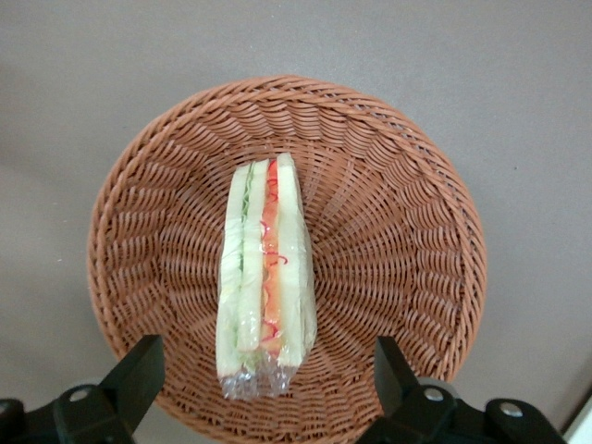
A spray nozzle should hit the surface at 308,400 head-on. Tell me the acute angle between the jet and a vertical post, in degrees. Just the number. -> 57
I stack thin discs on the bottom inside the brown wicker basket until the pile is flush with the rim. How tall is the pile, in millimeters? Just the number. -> 46
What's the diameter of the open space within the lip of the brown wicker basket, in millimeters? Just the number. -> 268
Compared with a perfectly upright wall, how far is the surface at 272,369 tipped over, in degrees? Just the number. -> 70
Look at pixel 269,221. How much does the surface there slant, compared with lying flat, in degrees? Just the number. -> 45
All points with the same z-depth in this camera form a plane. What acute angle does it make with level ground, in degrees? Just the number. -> 13
